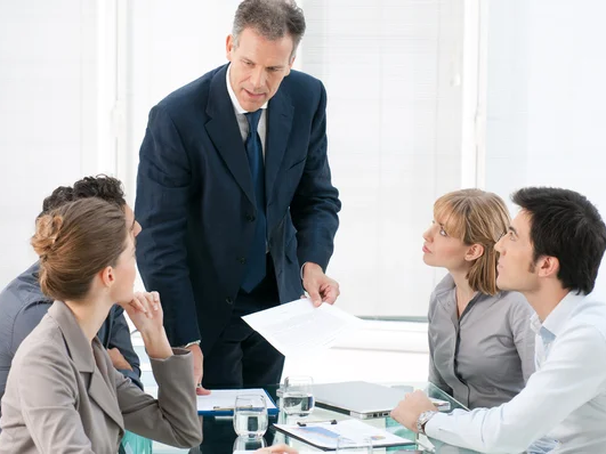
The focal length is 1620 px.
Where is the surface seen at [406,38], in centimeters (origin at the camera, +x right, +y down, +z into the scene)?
(51, -94, 801)

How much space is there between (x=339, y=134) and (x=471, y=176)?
0.73 m

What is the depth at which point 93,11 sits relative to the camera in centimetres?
844

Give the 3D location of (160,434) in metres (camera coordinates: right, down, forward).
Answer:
(-0.31, 0.45, 3.53)

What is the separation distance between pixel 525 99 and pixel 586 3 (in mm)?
536

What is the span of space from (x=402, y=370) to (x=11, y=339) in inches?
182

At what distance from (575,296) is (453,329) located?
3.84 feet

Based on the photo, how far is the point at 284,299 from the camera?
475 cm

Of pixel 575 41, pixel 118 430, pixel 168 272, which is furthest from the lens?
pixel 575 41

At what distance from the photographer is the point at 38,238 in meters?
3.12

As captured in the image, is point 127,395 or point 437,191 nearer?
point 127,395

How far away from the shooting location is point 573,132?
304 inches

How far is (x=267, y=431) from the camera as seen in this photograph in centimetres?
376

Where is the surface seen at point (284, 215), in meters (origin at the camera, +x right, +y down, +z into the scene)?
(-0.06, -0.04, 4.88)

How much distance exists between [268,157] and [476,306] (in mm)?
796

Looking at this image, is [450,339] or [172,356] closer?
[172,356]

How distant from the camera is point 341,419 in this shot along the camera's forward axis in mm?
4035

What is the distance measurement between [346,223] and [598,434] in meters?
4.65

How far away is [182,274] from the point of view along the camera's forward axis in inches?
177

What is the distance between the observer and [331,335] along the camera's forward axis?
416cm

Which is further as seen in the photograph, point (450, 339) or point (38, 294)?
point (450, 339)

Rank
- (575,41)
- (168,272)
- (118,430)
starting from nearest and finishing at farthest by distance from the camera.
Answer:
(118,430)
(168,272)
(575,41)

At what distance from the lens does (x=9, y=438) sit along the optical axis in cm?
300
